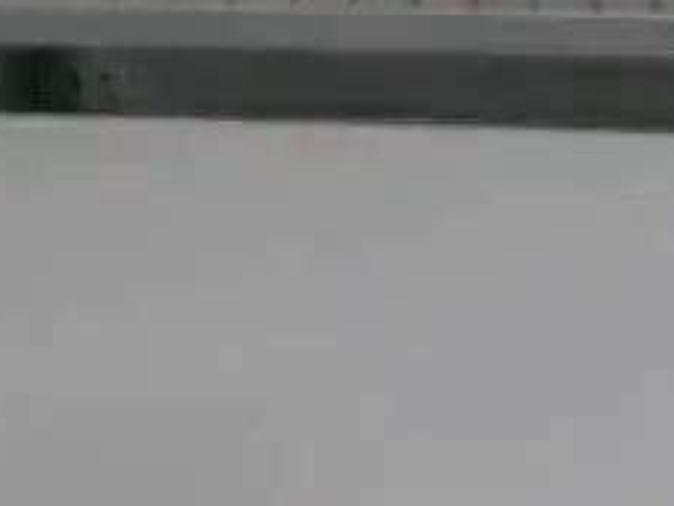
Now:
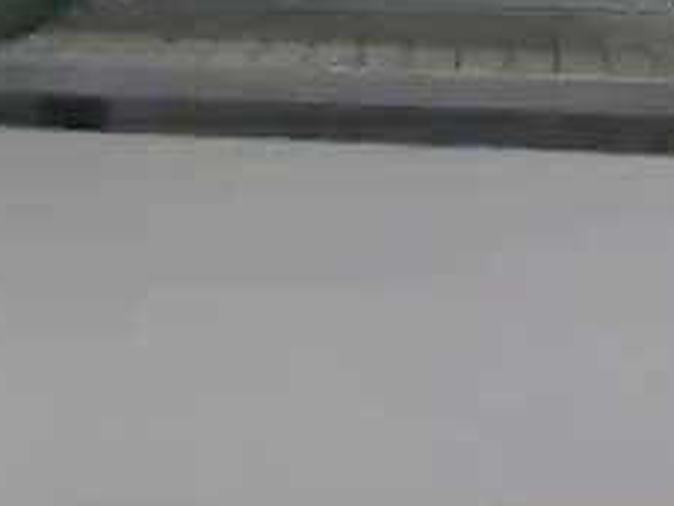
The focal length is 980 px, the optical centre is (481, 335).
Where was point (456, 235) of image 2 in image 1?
[498, 271]
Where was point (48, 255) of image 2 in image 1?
out of view
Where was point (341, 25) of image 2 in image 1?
out of view
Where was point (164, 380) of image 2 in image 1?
out of view
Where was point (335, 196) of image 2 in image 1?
[325, 208]
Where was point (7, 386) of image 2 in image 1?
out of view
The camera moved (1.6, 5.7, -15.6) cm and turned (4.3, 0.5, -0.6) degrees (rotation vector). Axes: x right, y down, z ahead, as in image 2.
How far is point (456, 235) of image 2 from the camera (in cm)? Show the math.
In image 1: (498, 271)
Lens distortion: small
Corrected for the turn = (498, 271) rotated by (-4.3, -0.5, 0.6) degrees = (490, 345)
Shift in y = 345 - 235 = 110 px
Pixels from centre = 345 - 335 = 10 px
Depth = (focal length * move down - pixels from centre * move ahead) / shift = (980 * 5.7 - 10 * (-15.6)) / 110 = (5586 - (-156)) / 110 = 5742 / 110 = 52.2 cm
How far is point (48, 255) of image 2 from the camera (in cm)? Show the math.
In image 1: out of view, so can't triangulate
Depth ≈ 47.4 cm
